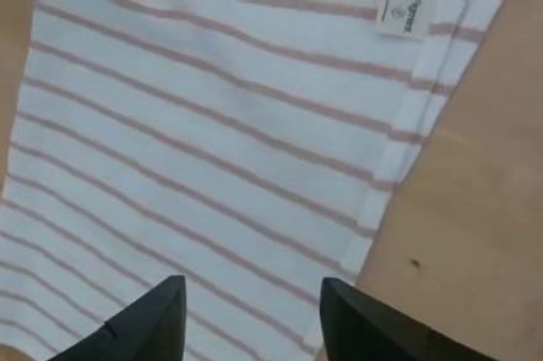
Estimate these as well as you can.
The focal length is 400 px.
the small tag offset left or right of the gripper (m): 0.11 right
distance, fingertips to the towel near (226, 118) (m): 0.22
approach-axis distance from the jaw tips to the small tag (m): 0.18
